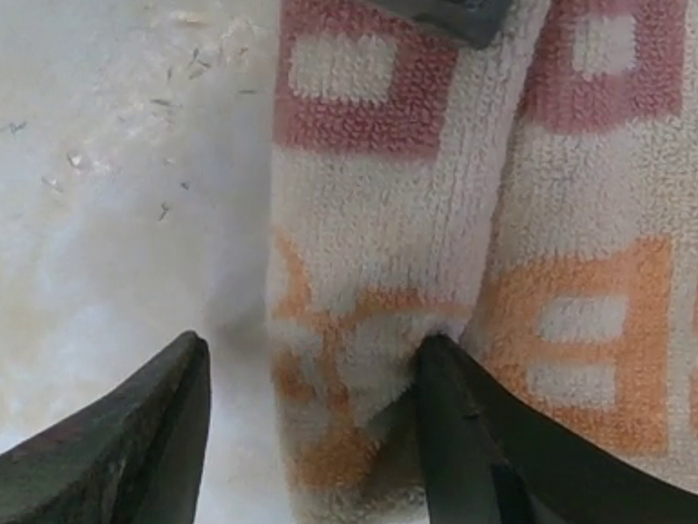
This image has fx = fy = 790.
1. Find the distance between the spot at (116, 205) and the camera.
It's about 147 millimeters away.
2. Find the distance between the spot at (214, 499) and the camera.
It's about 168 millimeters away.
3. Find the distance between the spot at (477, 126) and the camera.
It's about 120 millimeters away.
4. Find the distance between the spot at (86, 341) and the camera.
It's about 156 millimeters away.
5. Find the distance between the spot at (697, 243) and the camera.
It's about 135 millimeters away.
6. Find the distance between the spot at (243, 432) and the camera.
It's about 163 millimeters away.
